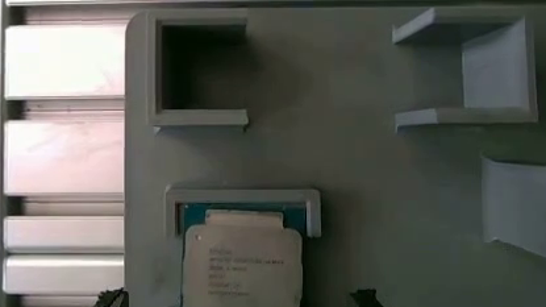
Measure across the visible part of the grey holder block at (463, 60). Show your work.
True span ~ 3.8 cm
Edge pixels: (461, 8), (467, 123)
Span in pixels = sqrt((467 - 461)**2 + (123 - 8)**2) = 115 px
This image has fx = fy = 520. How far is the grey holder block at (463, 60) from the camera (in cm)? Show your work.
Distance from the camera = focal length * true span / span in pixels = 520 * 3.8 / 115 = 17.2 cm
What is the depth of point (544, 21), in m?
0.207
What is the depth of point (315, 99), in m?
0.207
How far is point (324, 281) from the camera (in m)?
0.203
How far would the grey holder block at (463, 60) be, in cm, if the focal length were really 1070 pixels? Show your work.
Distance from the camera = focal length * true span / span in pixels = 1070 * 3.8 / 115 = 35.4 cm
